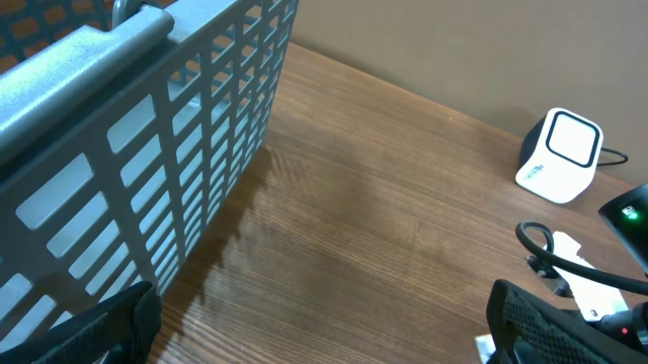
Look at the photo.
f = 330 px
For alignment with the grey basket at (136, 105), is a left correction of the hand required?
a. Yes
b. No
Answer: a.
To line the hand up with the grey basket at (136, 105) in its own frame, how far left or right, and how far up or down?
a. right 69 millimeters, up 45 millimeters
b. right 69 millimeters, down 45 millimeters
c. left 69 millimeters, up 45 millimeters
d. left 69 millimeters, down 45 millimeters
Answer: c.
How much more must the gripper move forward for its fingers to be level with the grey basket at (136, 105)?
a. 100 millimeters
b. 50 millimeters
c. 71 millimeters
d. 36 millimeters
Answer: b.
